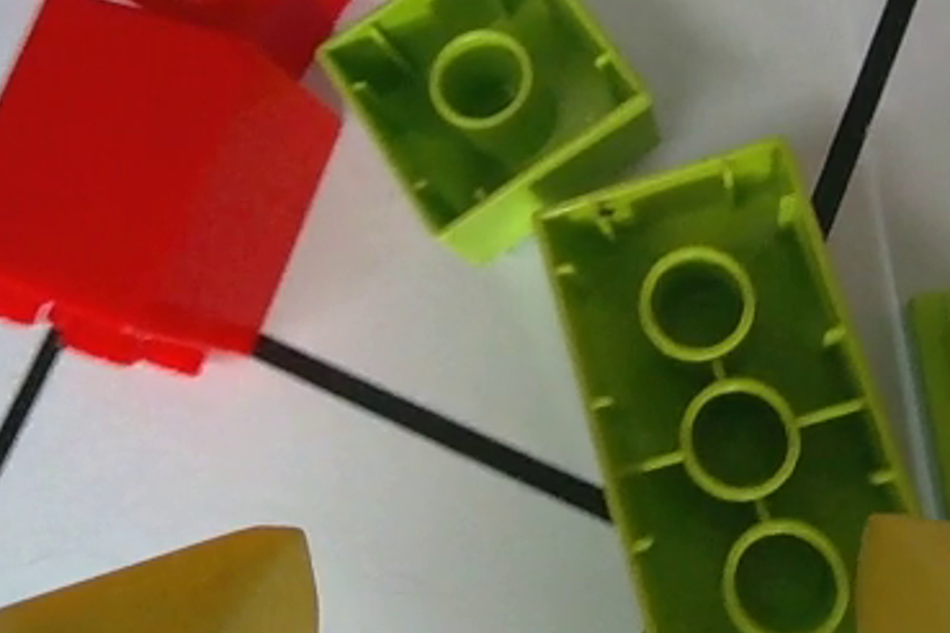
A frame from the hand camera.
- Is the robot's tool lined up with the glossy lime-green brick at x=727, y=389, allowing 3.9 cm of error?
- yep
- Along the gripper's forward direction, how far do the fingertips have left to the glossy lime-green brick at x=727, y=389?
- about 2.5 cm
